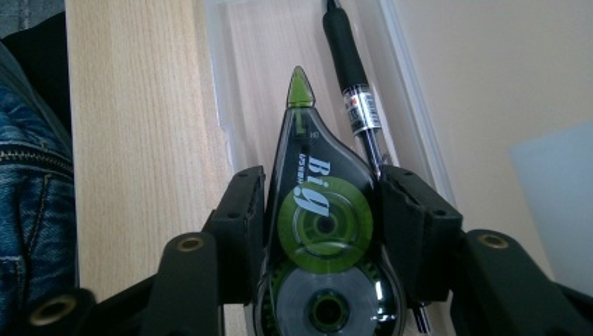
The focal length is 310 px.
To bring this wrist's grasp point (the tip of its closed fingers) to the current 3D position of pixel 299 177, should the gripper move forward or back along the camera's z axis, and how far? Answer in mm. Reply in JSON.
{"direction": "back", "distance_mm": 21}

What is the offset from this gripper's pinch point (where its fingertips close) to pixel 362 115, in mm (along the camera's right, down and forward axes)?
(18, -27, 9)

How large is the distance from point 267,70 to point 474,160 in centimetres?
9.8

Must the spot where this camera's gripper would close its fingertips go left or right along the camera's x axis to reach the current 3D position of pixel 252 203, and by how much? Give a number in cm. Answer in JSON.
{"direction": "left", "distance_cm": 2.0}

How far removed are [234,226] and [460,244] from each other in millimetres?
53

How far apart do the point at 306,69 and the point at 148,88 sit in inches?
2.91

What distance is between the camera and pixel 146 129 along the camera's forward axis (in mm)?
136

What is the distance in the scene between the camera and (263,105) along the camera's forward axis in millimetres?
136

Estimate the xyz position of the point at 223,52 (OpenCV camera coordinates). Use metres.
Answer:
(-0.034, -0.054, 0.143)

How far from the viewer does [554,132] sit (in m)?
0.13

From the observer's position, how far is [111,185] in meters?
0.13

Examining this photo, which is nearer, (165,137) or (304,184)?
(304,184)

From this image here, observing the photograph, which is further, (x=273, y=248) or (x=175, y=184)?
(x=175, y=184)

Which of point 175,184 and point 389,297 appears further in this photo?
point 175,184

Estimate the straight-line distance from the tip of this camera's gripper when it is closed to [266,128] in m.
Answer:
0.04

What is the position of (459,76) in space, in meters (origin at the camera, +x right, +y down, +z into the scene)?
(0.073, -0.041, 0.135)

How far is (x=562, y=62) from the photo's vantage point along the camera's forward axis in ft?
0.44

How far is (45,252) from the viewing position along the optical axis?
0.17 m

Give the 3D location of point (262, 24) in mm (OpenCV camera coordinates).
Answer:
(-16, -69, 146)

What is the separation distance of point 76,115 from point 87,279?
0.07 metres

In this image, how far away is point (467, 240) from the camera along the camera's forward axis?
0.222 ft

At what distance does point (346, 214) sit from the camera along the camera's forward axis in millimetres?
89

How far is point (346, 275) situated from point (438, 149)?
0.07 m

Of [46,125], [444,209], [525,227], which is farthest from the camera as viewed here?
[46,125]

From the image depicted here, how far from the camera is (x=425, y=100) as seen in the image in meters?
0.13

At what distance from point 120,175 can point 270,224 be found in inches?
3.18

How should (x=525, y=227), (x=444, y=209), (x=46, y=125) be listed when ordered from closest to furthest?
(x=444, y=209) < (x=525, y=227) < (x=46, y=125)
